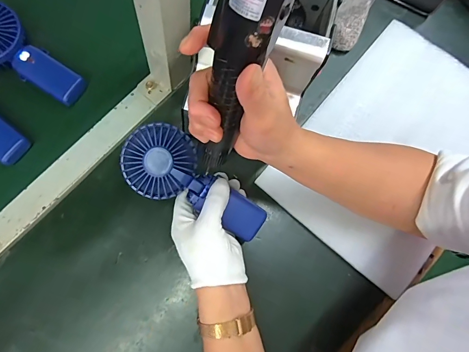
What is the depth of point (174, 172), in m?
0.355
